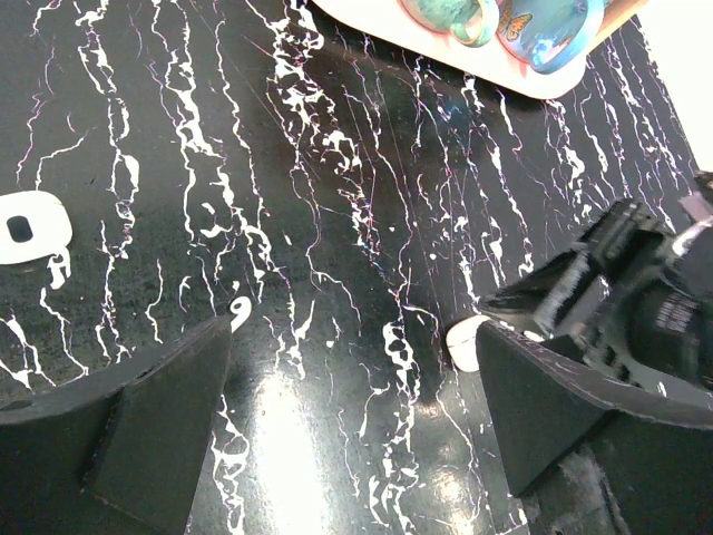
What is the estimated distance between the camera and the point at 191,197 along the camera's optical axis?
352 mm

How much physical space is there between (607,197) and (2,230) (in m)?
0.613

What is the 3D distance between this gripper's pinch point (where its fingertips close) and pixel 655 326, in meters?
0.186

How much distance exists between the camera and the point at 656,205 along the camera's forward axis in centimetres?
58.1

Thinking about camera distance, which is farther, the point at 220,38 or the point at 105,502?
the point at 220,38

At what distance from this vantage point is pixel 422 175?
44.6 cm

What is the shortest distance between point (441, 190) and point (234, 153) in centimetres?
20.8

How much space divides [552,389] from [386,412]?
0.957 feet

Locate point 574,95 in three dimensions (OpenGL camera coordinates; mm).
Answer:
(289, 235, -574)

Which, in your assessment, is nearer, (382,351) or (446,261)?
(382,351)

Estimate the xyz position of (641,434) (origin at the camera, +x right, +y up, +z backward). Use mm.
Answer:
(42, -24, -63)

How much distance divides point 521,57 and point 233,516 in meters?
0.536

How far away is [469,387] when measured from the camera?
0.404 m

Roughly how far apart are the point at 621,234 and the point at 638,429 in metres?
0.231

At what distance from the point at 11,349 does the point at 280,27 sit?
360 mm

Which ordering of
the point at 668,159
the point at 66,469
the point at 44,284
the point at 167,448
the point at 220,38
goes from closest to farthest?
1. the point at 66,469
2. the point at 167,448
3. the point at 44,284
4. the point at 220,38
5. the point at 668,159

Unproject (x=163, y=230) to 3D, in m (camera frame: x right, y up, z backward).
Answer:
(-0.152, 0.032, -0.337)

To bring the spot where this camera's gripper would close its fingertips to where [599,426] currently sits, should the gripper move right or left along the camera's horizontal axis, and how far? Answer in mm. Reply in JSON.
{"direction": "right", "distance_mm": 43}

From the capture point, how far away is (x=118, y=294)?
0.314m

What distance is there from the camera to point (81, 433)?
69 mm

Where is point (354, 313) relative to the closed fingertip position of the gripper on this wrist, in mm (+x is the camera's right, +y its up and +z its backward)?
(-1, -17, -230)

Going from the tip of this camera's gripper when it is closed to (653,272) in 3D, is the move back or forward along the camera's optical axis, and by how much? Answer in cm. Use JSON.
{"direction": "forward", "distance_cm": 9.8}

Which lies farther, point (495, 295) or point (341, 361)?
point (341, 361)

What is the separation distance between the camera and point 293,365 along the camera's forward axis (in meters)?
0.349

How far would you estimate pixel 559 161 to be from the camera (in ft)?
1.741

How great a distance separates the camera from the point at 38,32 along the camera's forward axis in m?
0.340

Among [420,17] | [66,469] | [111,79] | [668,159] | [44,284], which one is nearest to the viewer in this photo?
[66,469]
